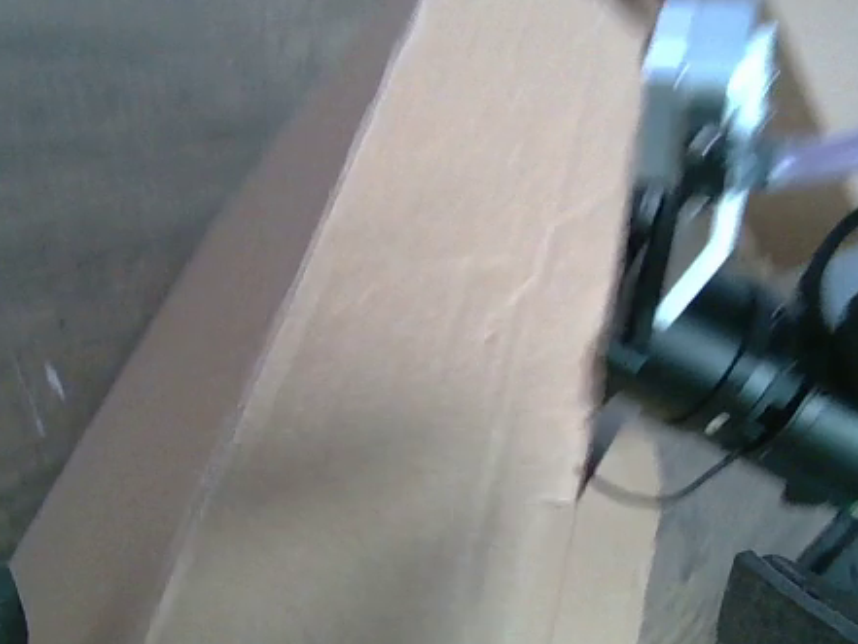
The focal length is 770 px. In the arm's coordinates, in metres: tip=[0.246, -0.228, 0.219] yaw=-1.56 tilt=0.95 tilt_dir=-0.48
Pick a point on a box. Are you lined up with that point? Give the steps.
Box: pixel (413, 261)
Spot straight below the gripper: (44, 613)
Gap right in the picture ≈ 0.019 m
Gap up in the picture ≈ 0.058 m
Picture right, in the arm's axes = (cos(yaw), sin(yaw)) = (cos(-1.56), sin(-1.56)) = (0.011, -1.000)
Picture up, in the arm's axes = (-sin(yaw), cos(yaw)) = (1.000, 0.011)
Move = gap right · picture right + gap up · picture up = 0.019 · (0.011, -1.000) + 0.058 · (1.000, 0.011) = (0.058, -0.018) m
Goal = tip + move = (0.246, -0.228) + (0.058, -0.018) = (0.304, -0.246) m
Distance to move = √(0.058² + (-0.018)²) = 0.061 m
Lined up (within 0.02 m)? 0.061 ≥ 0.02, so no
